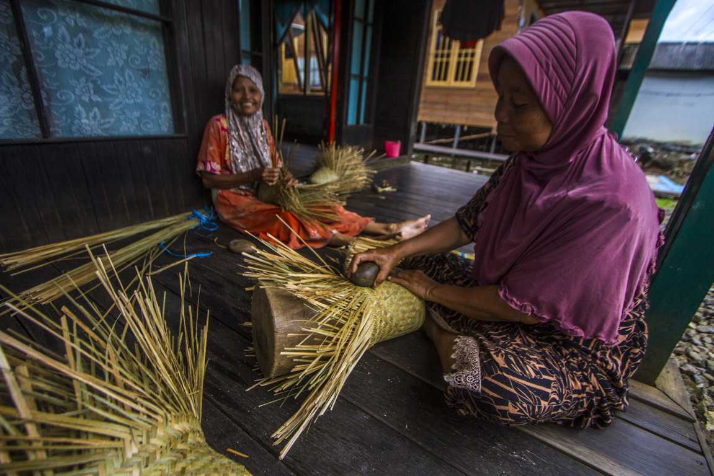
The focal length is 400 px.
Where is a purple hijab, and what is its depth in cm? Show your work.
Position in the image: (571, 191)
Edge pixels: (565, 14), (573, 334)
Span in the image = sqrt((573 - 565)^2 + (334 - 14)^2) = 320 px
Actual span: about 60.6 cm
Depth = focal length * actual span / span in the image = 400 * 60.6 / 320 = 75.8 cm
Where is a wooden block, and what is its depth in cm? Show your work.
Position in the image: (277, 328)
Edge pixels: (273, 376), (280, 289)
Span in the image = sqrt((280 - 273)^2 + (376 - 289)^2) = 87 px
Actual span: about 18.9 cm
Depth = focal length * actual span / span in the image = 400 * 18.9 / 87 = 86.9 cm
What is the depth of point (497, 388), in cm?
77.6
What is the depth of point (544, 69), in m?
0.742
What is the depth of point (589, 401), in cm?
83.6
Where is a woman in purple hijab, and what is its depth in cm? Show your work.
Position in the image: (543, 245)
Edge pixels: (523, 423), (571, 11)
Span in the image = sqrt((571 - 523)^2 + (423 - 11)^2) = 415 px
Actual span: about 82.1 cm
Depth = focal length * actual span / span in the image = 400 * 82.1 / 415 = 79.1 cm
